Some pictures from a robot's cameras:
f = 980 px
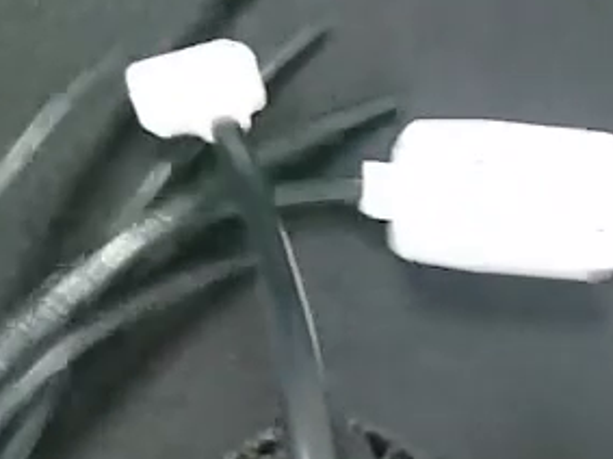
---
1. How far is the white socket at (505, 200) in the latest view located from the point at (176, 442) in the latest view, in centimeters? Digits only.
8.5
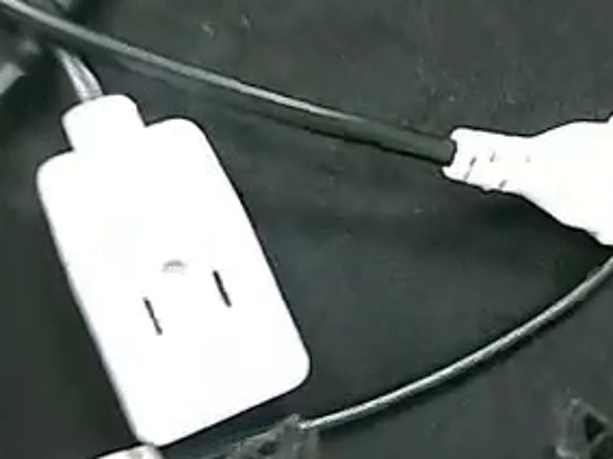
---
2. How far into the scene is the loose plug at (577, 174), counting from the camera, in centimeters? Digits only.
18.1
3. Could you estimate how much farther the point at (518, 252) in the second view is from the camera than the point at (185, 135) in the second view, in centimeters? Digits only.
2.7
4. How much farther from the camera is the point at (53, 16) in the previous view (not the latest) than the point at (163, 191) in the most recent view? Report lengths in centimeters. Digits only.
5.4
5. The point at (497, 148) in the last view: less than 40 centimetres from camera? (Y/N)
Y
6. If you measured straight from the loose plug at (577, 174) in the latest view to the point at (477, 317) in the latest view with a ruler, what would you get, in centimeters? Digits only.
3.4
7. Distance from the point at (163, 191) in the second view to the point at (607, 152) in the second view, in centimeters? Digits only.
8.2
